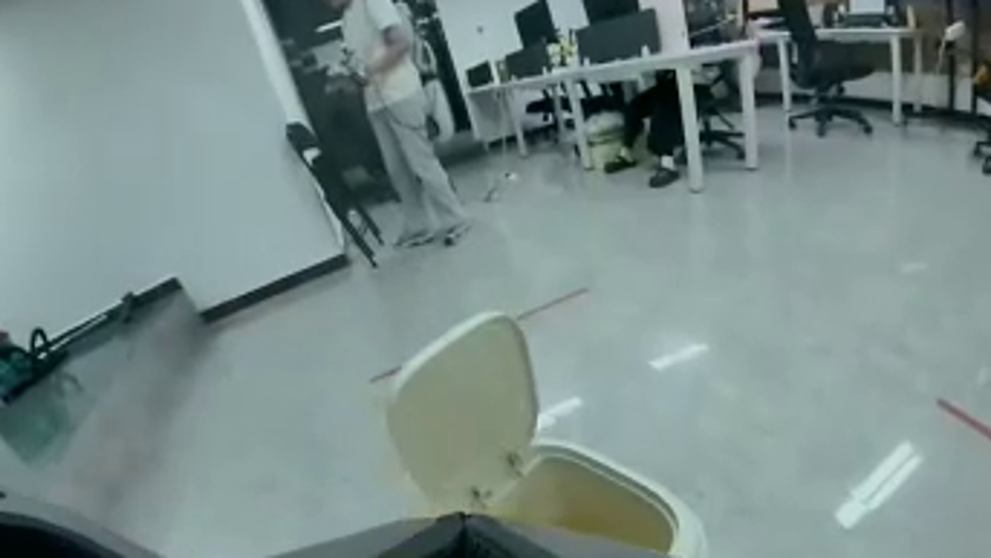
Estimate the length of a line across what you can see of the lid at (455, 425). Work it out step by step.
Real size ≈ 17.8 cm
Edge pixels: (402, 463), (530, 373)
Apparent size = √((530 − 402)² + (463 − 373)²) = 156 px
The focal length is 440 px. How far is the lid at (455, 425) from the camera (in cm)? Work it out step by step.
Distance = focal length × real size / apparent size = 440 × 17.8 / 156 = 50.2 cm
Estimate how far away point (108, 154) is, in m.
2.016
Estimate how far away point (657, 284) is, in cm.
149.5
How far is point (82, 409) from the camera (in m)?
1.352
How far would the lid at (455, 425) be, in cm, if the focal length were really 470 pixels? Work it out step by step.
Distance = focal length × real size / apparent size = 470 × 17.8 / 156 = 53.6 cm
